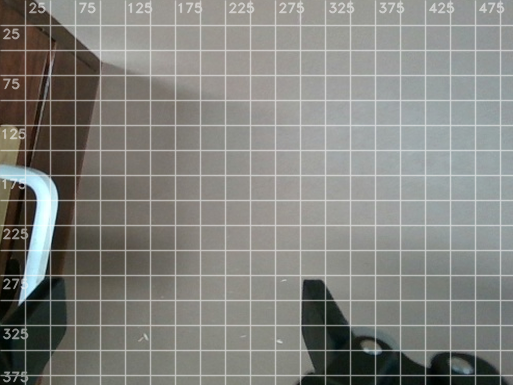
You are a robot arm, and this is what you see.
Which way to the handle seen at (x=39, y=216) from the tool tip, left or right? Left.
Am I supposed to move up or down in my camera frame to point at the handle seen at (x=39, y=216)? Up.
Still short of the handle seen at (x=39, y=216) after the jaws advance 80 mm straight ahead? No.
